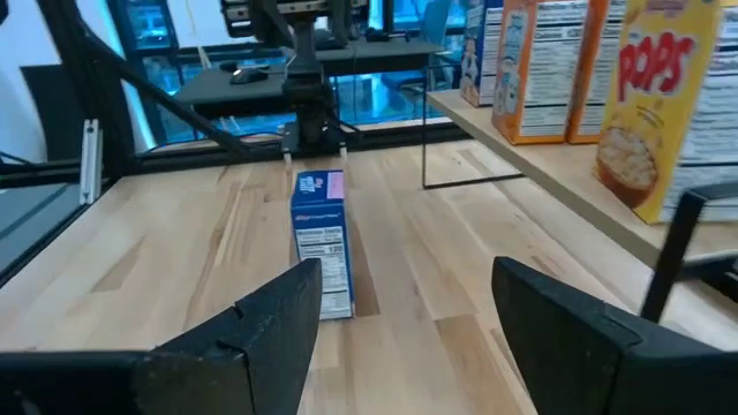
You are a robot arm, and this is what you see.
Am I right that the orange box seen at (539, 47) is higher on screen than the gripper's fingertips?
yes
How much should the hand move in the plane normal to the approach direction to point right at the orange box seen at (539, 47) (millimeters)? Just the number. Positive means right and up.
(106, 70)
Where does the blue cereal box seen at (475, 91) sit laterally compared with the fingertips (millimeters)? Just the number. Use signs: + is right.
102
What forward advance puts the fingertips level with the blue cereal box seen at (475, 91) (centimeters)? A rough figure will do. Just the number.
35
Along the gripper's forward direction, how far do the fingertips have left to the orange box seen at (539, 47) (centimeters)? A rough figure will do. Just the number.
20
